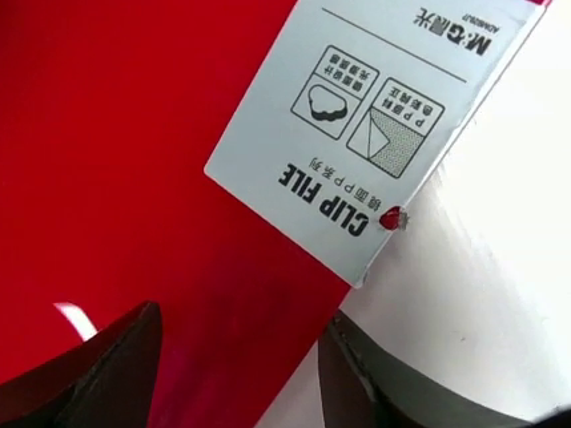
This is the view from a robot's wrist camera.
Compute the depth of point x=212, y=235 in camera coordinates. 6.5 inches.
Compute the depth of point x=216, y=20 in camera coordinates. 6.2 inches.
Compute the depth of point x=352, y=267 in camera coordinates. 5.8 inches.
